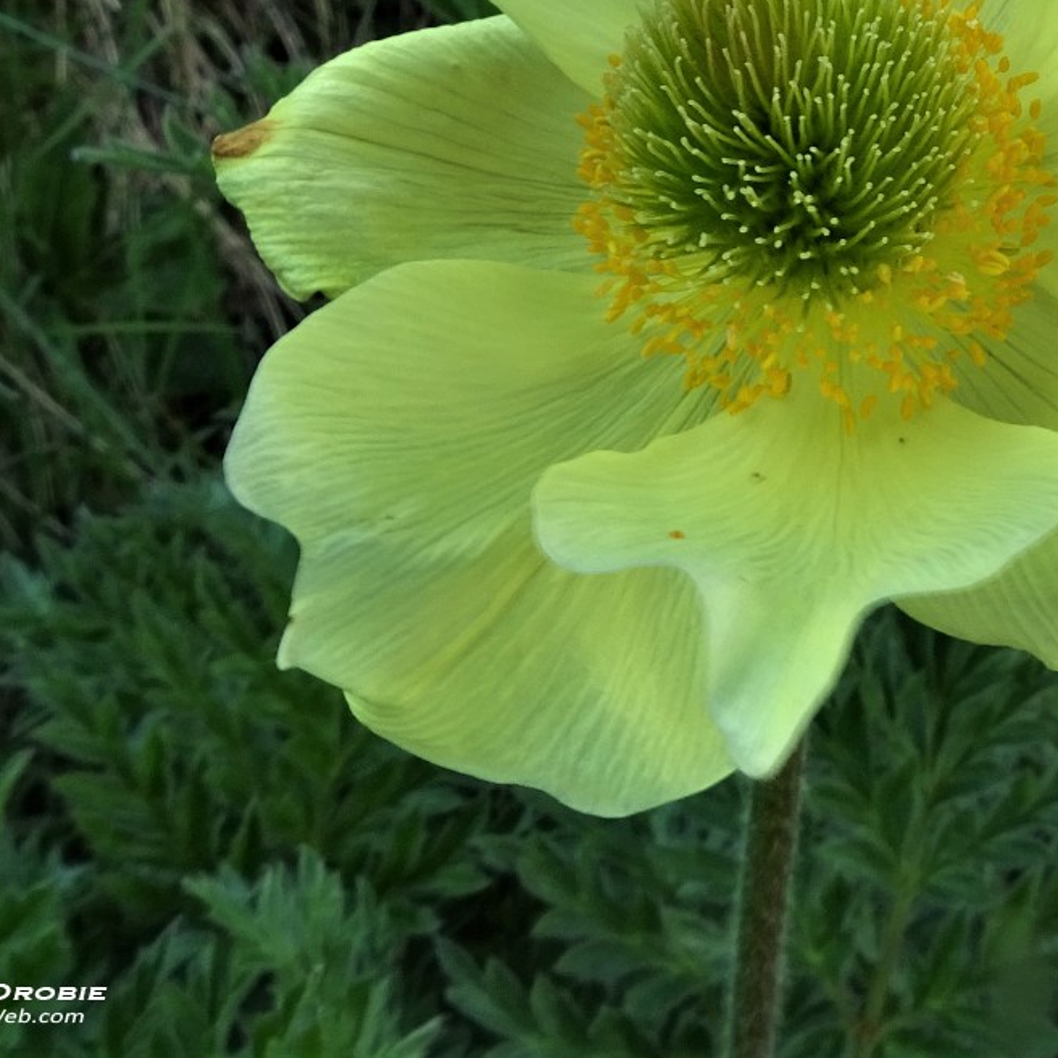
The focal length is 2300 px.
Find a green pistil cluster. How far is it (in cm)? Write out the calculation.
Location: (792, 116)
Opposite edges: (616, 189), (955, 49)
Size in pixels = √((955 - 616)² + (189 - 49)²) = 367 px
True size ≈ 1.8 cm
Distance = focal length · true size / size in pixels = 2300 · 1.8 / 367 = 11.3 cm
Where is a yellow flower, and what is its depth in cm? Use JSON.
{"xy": [820, 204], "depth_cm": 11.0}
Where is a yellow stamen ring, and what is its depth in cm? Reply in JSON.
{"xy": [815, 178], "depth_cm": 11.0}
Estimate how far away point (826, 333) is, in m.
0.113
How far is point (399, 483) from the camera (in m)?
0.102
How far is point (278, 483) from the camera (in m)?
0.098
